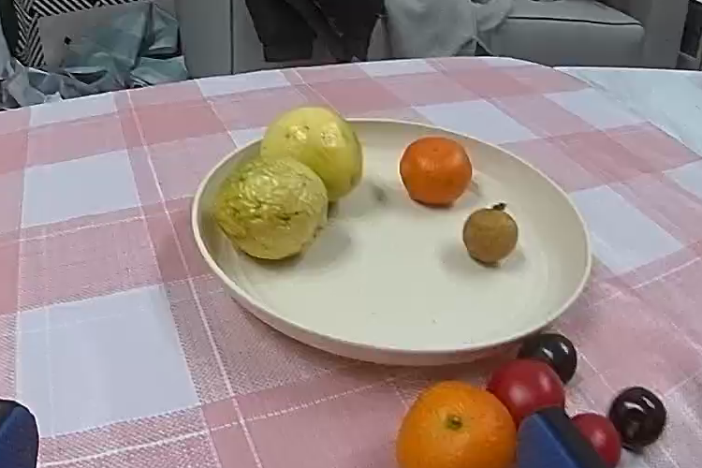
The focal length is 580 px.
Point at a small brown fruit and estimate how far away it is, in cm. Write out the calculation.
Location: (490, 234)
Endpoints: (477, 208), (503, 260)
Size in the image = sqrt((503 - 477)**2 + (260 - 208)**2) = 58 px
True size ~ 2.9 cm
Distance = focal length * true size / size in the image = 580 * 2.9 / 58 = 29.0 cm
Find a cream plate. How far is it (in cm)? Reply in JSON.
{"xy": [559, 299], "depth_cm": 23.5}
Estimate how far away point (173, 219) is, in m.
0.323
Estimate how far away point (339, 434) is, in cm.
20.6
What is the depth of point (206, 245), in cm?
26.0
